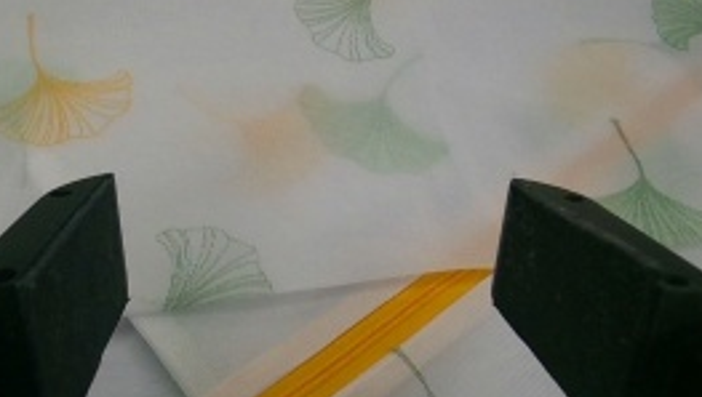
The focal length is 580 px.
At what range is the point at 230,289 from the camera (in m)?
0.167

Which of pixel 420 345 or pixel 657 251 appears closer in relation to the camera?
pixel 657 251

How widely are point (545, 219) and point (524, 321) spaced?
0.060 feet

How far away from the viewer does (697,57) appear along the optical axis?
10.01 inches

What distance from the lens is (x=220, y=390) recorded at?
0.487 feet

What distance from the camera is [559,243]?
94mm

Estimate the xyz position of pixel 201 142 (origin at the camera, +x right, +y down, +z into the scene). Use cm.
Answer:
(-5.2, -2.0, 19.8)

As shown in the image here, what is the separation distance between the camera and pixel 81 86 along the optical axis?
207 mm

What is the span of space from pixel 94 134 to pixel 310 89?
80mm

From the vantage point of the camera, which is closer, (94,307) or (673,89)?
(94,307)

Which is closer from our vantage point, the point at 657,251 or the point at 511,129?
the point at 657,251

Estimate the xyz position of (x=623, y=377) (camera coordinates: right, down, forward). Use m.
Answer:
(0.036, 0.024, 0.081)

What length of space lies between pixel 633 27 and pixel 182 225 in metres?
0.204

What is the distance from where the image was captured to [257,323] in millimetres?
162

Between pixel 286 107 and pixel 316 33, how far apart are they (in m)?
0.043

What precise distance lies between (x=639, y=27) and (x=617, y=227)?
204 mm

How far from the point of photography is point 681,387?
80mm

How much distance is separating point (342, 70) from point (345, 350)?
11.3 cm

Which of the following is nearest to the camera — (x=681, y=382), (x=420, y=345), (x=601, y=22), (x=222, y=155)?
(x=681, y=382)

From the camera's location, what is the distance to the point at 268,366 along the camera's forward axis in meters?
0.154

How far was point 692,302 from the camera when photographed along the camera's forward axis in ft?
0.252

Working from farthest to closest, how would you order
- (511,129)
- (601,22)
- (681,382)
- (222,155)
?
(601,22), (511,129), (222,155), (681,382)

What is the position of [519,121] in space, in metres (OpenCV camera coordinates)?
(0.060, -0.028, 0.222)
